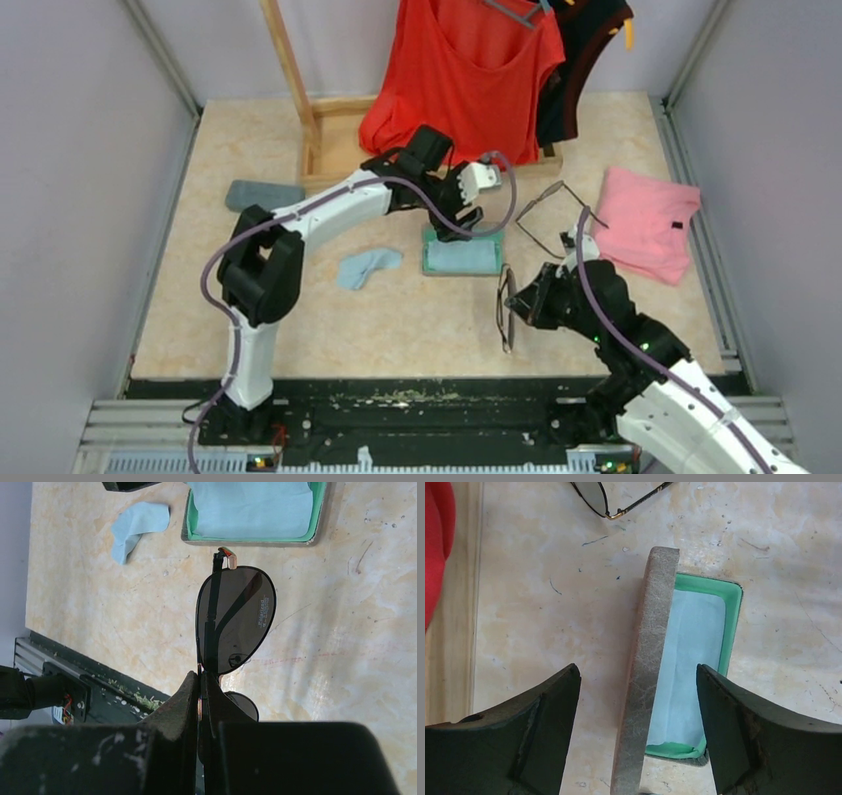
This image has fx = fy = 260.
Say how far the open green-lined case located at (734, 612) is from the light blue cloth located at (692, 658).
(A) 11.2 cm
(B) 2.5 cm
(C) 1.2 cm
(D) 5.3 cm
(D) 5.3 cm

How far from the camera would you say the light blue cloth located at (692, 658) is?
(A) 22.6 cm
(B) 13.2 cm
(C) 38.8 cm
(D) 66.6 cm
(A) 22.6 cm

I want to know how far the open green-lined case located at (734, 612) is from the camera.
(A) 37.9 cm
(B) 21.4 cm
(B) 21.4 cm

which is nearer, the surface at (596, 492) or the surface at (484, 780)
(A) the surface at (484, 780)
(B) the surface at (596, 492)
(A) the surface at (484, 780)

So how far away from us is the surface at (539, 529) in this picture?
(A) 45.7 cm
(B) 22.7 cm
(B) 22.7 cm

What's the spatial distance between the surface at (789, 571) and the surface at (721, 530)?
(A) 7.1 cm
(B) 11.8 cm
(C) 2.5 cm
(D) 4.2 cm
(A) 7.1 cm

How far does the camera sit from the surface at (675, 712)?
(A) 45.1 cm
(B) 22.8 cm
(B) 22.8 cm

